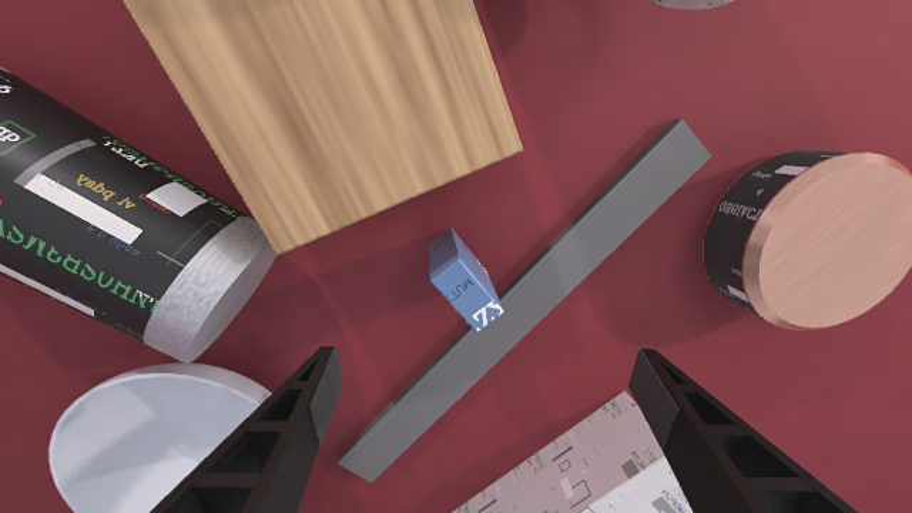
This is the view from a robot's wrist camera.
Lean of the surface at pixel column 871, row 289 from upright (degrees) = 90 degrees
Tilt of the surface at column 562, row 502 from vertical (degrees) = 0 degrees
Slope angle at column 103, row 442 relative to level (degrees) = 46 degrees
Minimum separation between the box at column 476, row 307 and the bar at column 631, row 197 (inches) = 0.6 inches
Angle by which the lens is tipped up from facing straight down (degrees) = 18 degrees
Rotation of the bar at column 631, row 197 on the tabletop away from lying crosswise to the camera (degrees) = 47 degrees
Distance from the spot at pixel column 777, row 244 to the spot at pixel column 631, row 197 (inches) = 2.5 inches
